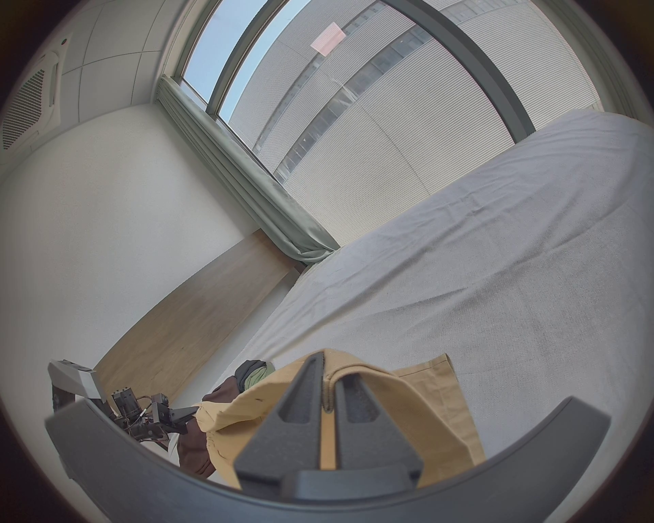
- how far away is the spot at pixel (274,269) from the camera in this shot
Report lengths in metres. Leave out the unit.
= 1.218
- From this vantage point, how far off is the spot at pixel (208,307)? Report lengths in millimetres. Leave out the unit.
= 848
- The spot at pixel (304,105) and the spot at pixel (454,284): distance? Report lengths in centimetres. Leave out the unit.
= 122.1
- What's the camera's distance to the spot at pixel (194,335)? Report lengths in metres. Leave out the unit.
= 0.740
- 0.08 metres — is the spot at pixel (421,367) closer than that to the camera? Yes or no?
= no
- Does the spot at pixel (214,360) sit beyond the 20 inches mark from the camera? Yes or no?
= yes
